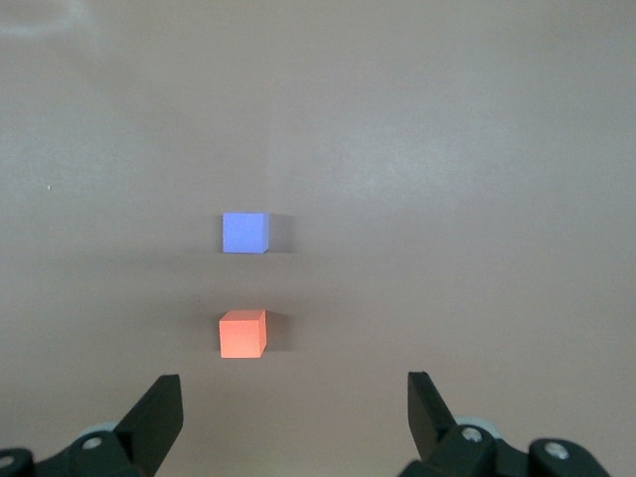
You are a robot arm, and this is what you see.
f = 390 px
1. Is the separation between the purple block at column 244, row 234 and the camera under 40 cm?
no
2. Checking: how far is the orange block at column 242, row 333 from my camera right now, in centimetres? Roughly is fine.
That's 60 cm.
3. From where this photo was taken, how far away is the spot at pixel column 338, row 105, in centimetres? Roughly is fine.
About 62 cm from the camera.
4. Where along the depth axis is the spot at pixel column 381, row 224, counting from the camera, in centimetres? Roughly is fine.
Its depth is about 63 cm.
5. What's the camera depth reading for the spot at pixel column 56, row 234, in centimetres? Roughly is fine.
That's 66 cm.
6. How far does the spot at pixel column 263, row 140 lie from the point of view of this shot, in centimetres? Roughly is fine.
63 cm.
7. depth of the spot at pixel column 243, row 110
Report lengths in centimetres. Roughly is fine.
It's about 62 cm away.
